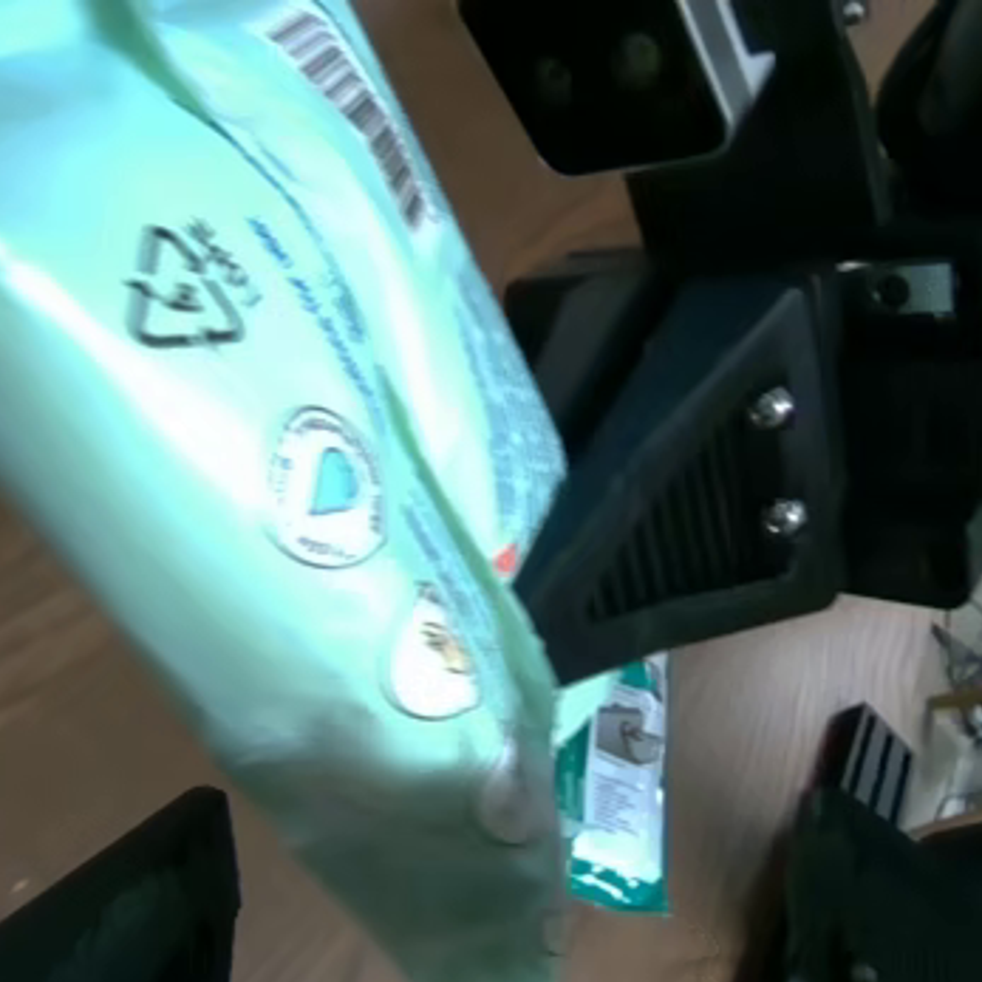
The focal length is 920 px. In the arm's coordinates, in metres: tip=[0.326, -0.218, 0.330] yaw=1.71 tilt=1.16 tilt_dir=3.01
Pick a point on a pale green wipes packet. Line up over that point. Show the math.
Pale green wipes packet: pixel (97, 199)
Going straight down, the gripper lands at: (501, 835)
Error right in the picture ≈ -0.054 m
Error up in the picture ≈ 0.025 m
Picture right, in the arm's axes = (cos(yaw), sin(yaw)) = (cos(1.71), sin(1.71)) = (-0.139, 0.990)
Picture up, in the arm's axes = (-sin(yaw), cos(yaw)) = (-0.990, -0.139)
Move = error right × picture right + error up × picture up = -0.054 × (-0.139, 0.990) + 0.025 × (-0.990, -0.139) = (-0.017, -0.057) m
New position = tip + move = (0.326, -0.218) + (-0.017, -0.057) = (0.309, -0.275) m
Length of the move = √((-0.017)² + (-0.057)²) = 0.059 m
Lined up to begin with (within 0.02 m)? 0.059 ≥ 0.02, so no
